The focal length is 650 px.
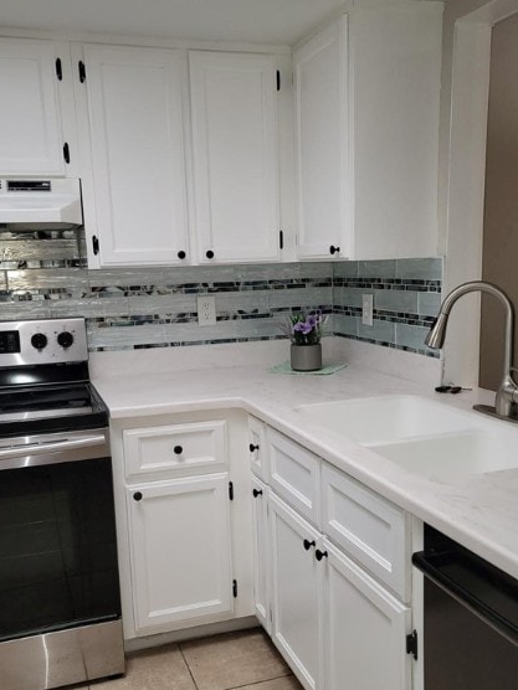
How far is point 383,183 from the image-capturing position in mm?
2192

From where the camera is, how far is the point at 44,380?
8.11 ft

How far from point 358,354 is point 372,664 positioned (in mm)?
1494

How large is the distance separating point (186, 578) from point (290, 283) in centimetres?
133

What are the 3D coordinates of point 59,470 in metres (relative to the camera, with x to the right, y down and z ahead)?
(-0.62, 0.39, 1.95)

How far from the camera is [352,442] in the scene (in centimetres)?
164

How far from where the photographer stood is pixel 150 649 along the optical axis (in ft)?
7.42

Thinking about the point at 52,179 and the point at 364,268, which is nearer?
the point at 52,179

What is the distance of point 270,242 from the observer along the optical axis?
2574 millimetres

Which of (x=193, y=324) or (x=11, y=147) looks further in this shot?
(x=193, y=324)

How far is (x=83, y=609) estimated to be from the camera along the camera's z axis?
6.72ft

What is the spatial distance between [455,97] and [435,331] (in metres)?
0.88

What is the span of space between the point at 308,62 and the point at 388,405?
1264 mm

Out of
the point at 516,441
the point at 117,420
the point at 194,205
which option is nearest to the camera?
the point at 516,441

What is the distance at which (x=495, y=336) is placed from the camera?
7.43ft

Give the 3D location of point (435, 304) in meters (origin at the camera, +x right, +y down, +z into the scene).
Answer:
(0.61, -0.14, 2.29)

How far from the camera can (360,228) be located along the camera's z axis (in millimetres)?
2188

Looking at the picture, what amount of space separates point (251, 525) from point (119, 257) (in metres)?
1.08

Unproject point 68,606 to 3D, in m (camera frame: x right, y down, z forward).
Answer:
(-0.61, 0.84, 2.02)

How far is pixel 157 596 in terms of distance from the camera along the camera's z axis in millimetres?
2184

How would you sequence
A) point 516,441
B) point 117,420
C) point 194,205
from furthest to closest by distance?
point 194,205
point 117,420
point 516,441

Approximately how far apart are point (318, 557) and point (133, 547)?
730mm

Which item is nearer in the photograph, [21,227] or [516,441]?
[516,441]
